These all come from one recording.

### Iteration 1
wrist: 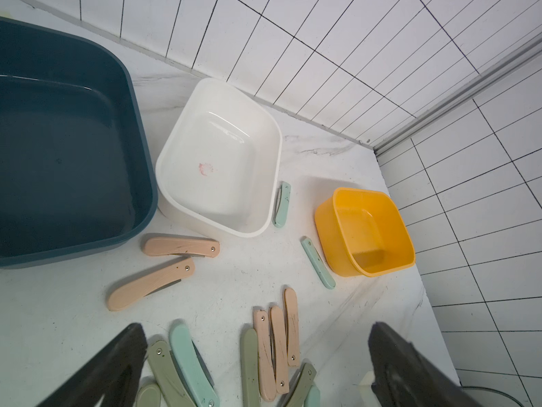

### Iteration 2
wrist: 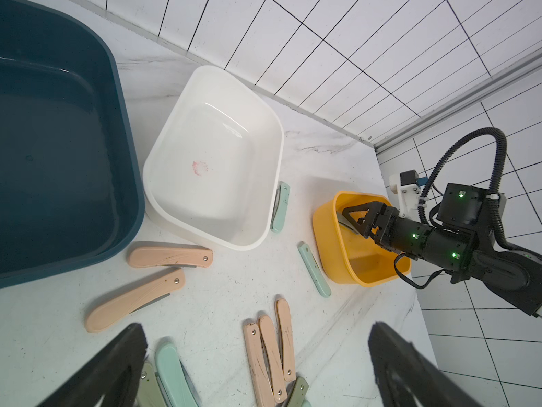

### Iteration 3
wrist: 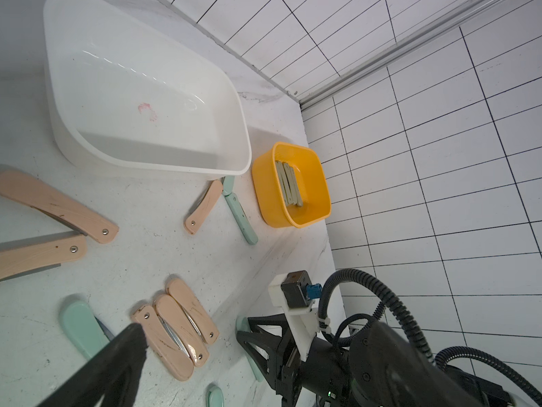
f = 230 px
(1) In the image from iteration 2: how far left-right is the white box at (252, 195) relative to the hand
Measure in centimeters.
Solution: 0.2 cm right.
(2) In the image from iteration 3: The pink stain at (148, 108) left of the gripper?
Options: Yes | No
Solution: Yes
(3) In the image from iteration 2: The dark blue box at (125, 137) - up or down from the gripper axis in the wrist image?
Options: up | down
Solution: up
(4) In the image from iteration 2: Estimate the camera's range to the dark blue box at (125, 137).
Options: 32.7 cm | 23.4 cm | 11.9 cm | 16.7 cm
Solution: 23.4 cm
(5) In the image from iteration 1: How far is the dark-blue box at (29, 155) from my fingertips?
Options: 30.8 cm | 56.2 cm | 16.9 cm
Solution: 30.8 cm
